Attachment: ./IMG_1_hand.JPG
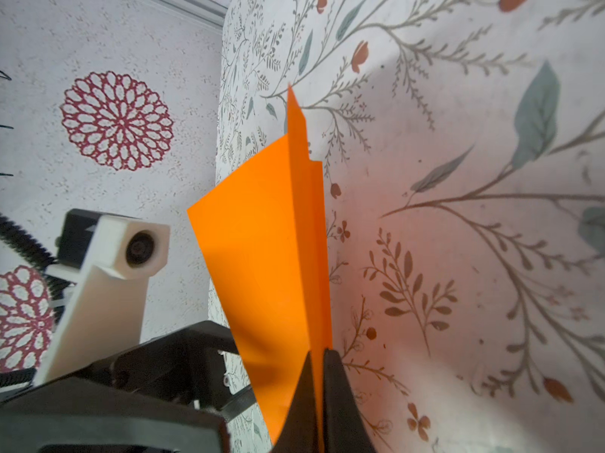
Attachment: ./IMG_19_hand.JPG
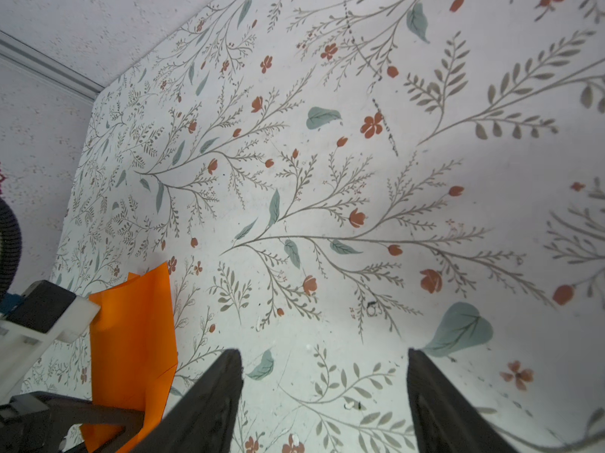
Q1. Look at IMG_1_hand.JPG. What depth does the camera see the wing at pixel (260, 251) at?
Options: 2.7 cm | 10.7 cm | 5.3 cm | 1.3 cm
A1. 10.7 cm

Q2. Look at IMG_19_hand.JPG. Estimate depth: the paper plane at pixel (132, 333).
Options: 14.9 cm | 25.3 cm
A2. 25.3 cm

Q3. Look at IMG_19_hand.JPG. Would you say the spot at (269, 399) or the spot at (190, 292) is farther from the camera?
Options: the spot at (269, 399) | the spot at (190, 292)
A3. the spot at (190, 292)

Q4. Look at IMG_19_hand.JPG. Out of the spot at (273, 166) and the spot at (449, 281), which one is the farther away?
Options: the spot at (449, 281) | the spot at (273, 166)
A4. the spot at (273, 166)

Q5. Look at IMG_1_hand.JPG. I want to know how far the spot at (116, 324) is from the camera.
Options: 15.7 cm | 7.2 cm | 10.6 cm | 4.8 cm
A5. 15.7 cm

